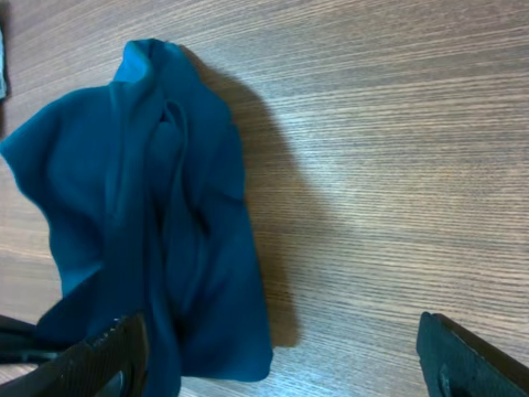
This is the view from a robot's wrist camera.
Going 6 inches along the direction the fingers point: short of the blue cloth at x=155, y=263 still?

nope

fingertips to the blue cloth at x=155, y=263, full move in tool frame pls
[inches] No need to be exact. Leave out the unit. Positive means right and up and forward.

(-3, -2, 4)

